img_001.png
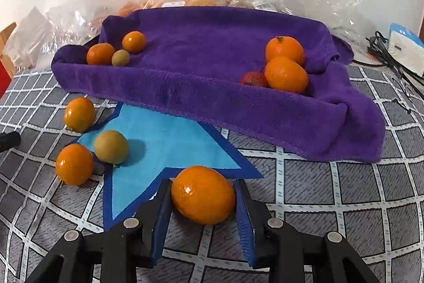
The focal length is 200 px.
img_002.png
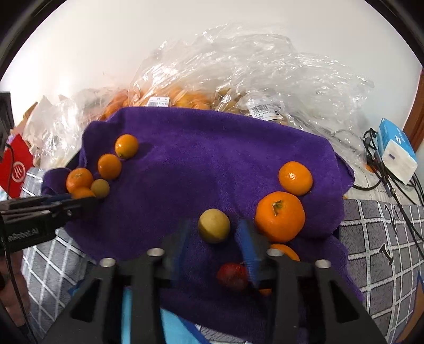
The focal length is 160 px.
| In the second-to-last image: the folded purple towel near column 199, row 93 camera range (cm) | 14.8 |
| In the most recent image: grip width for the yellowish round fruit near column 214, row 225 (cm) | 2.5 |
